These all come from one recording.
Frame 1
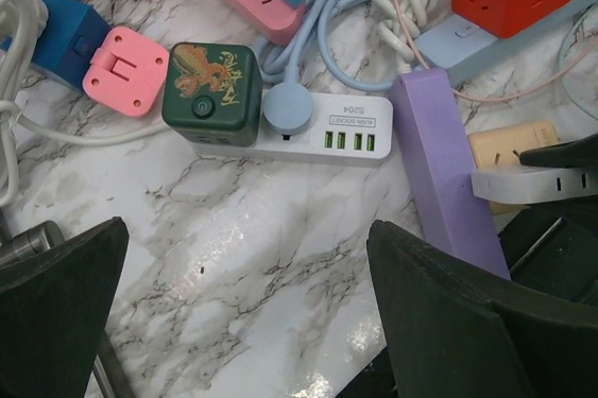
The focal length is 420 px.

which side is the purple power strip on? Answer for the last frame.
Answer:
right
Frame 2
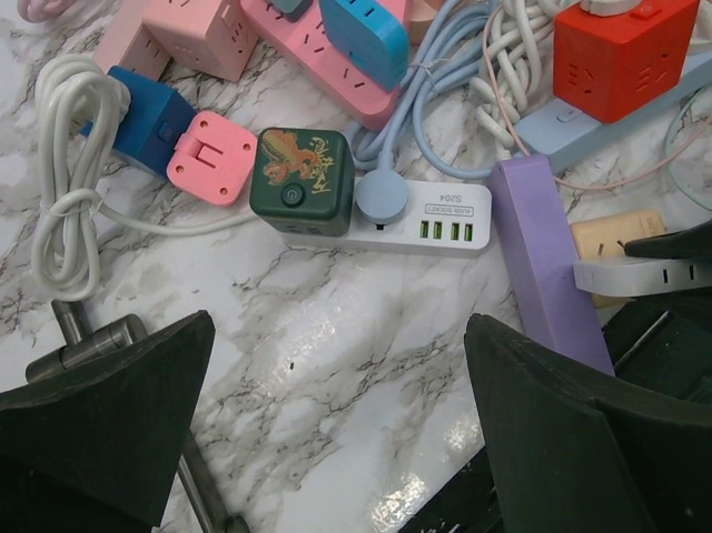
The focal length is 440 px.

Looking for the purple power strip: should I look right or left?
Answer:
right
